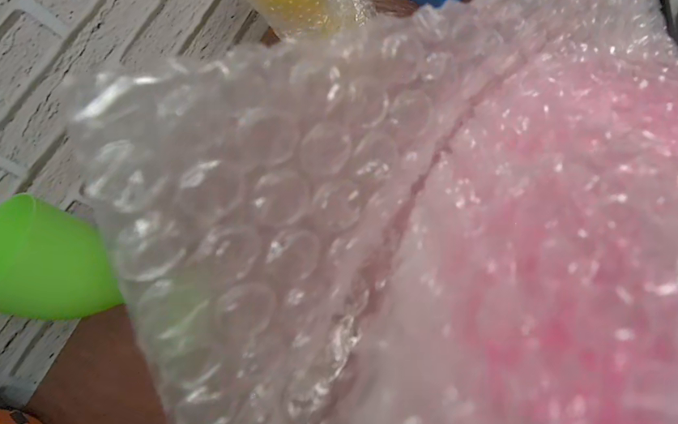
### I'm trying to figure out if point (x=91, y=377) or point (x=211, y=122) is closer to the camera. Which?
Point (x=211, y=122).

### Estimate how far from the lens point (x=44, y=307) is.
0.567 meters.

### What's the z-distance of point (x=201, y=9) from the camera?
0.720 meters.

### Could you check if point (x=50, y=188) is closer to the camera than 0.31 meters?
No.

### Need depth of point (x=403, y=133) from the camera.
0.096 meters.

